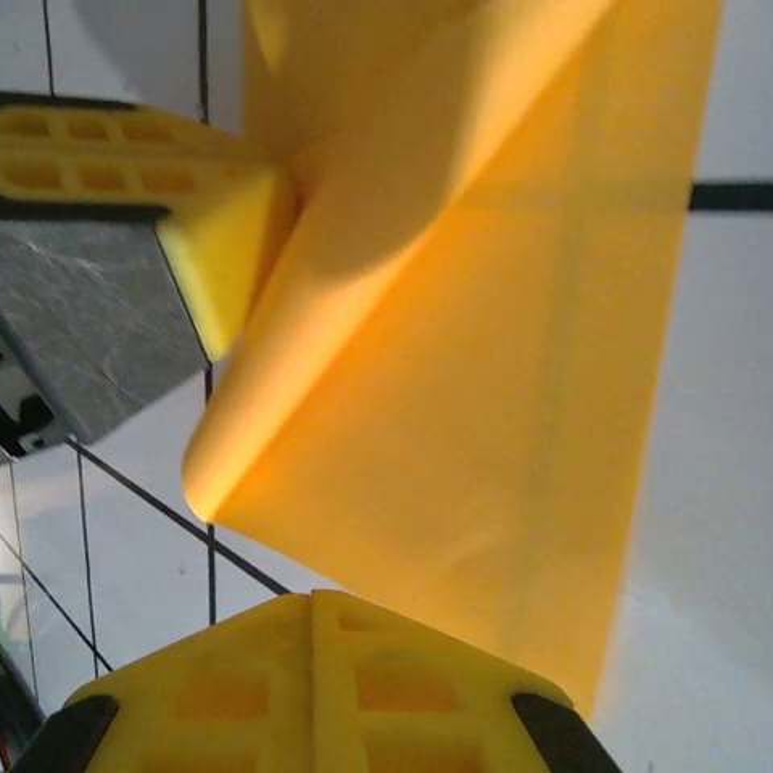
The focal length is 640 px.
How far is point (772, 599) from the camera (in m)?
0.083
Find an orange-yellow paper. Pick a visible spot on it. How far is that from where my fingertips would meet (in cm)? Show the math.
Where the fingertips would meet: at (309, 628), depth ≈ 9.3 cm
Orange-yellow paper: at (422, 427), depth ≈ 12.3 cm
Ahead = object depth - fingertip depth = 12.3 - 9.3 = 3.0 cm
Right of the fingertips ≈ 2.2 cm
Down from the fingertips ≈ -2.8 cm
Straight-line distance = sqrt(ahead^2 + right^2 + down^2) = sqrt(3.0^2 + 2.2^2 + (-2.8)^2) = 4.7 cm
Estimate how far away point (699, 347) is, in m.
0.085
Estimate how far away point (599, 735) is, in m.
0.105
